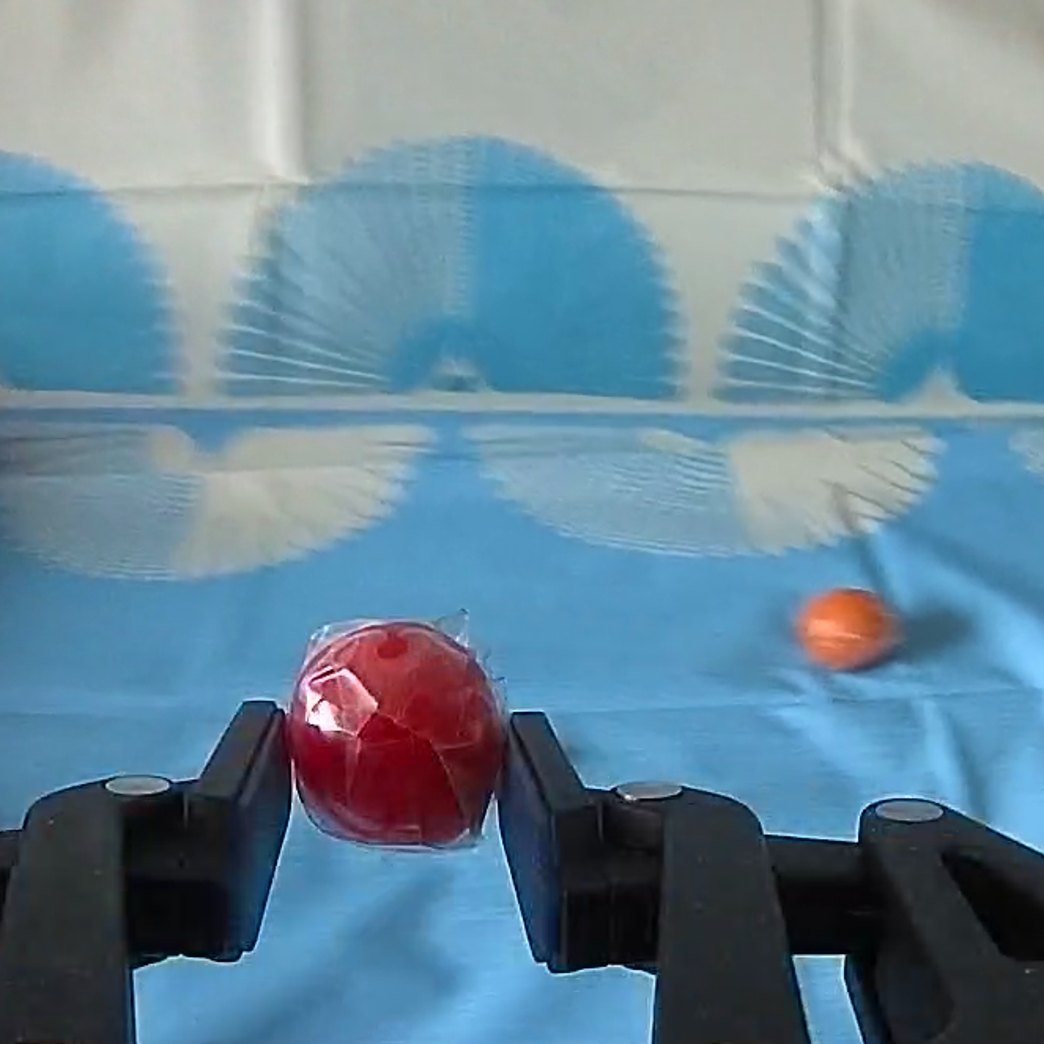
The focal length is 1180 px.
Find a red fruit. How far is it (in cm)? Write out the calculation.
Location: (397, 733)
Endpoints: (395, 621), (395, 847)
Size in the image = 847 − 621 = 226 px
True size ≈ 2.5 cm
Depth = focal length × true size / size in the image = 1180 × 2.5 / 226 = 13.1 cm
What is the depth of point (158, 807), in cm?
9.8
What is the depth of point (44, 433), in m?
0.693
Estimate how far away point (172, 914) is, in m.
0.095
